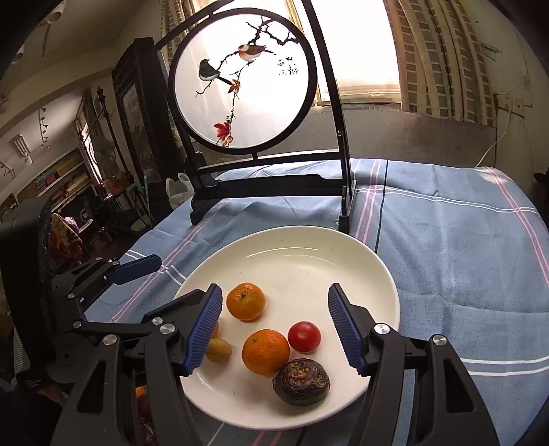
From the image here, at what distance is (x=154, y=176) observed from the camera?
1.483 meters

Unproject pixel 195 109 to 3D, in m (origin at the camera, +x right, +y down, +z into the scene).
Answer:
(-0.163, -0.250, 0.351)

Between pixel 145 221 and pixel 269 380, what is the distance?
2388 millimetres

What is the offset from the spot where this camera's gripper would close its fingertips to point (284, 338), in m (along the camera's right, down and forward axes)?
(0.006, 0.056, 0.040)

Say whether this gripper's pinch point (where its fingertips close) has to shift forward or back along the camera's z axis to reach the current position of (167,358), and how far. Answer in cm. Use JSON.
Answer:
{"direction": "back", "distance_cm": 7.2}

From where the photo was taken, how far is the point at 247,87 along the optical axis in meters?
0.301

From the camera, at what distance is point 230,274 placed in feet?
0.949

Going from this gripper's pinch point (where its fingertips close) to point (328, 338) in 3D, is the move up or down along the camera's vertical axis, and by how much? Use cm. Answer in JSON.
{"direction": "down", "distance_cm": 6.6}

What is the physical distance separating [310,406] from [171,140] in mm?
1652

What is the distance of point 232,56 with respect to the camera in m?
0.266

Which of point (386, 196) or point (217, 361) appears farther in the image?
point (386, 196)

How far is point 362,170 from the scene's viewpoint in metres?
0.445

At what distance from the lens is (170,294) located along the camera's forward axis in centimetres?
29.0

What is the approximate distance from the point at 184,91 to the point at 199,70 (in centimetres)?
5.8

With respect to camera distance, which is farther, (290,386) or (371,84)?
(371,84)

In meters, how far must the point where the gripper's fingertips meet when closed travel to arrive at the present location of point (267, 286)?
0.136

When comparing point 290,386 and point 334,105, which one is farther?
point 334,105

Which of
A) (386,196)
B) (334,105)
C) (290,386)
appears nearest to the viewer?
(290,386)

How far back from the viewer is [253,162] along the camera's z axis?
391 mm

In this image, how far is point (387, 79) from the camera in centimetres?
65.7

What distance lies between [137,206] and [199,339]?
2635 mm

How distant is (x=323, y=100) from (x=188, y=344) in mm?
1053

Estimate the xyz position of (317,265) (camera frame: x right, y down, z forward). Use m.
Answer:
(0.053, 0.040, 0.264)

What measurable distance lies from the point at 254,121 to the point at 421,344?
1.264 feet

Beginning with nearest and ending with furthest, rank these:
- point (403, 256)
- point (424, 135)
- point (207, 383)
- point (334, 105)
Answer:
point (207, 383) → point (403, 256) → point (334, 105) → point (424, 135)

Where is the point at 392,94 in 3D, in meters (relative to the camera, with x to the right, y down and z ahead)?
(0.505, -0.606, 0.665)

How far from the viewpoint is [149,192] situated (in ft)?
5.190
